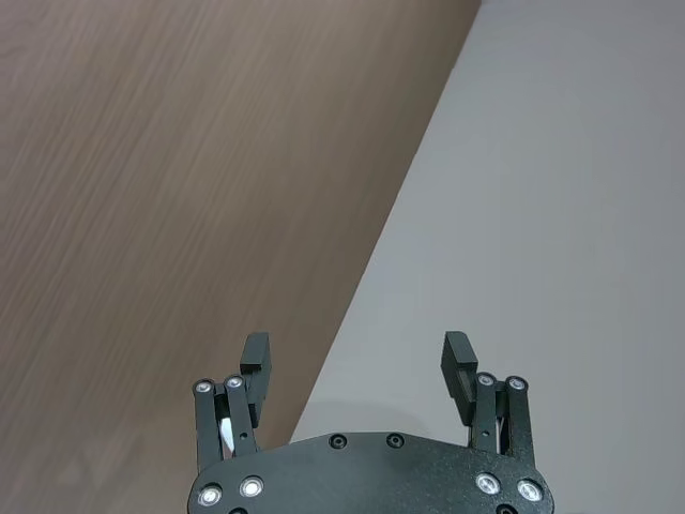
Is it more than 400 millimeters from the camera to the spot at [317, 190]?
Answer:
yes
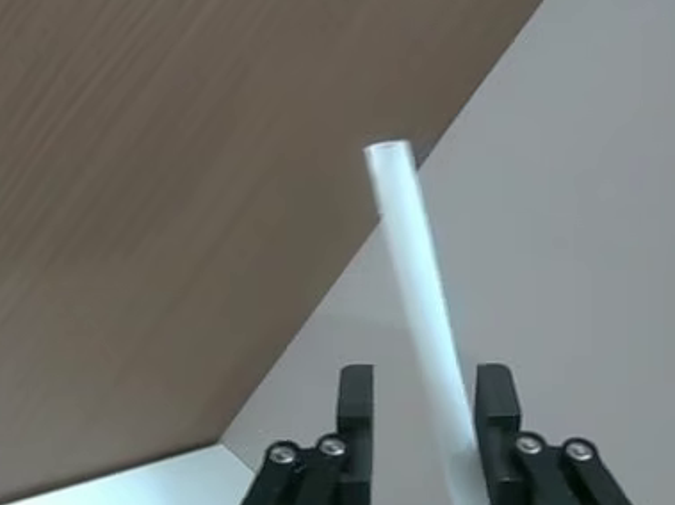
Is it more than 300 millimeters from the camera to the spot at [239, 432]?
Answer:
yes
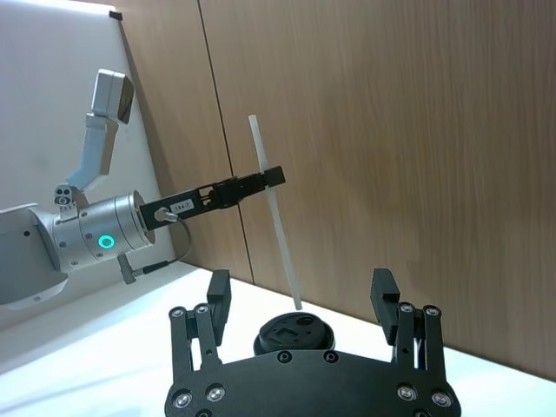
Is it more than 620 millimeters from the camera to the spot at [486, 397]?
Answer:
no
